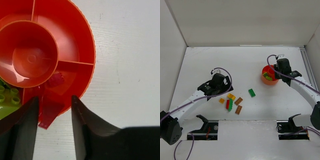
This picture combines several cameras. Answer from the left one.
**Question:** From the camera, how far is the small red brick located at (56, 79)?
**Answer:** It's roughly 229 millimetres from the lens.

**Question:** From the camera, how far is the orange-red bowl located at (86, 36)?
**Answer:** It's roughly 190 millimetres from the lens.

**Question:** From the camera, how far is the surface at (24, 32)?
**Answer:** It's roughly 174 millimetres from the lens.

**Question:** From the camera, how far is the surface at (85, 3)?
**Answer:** It's roughly 268 millimetres from the lens.

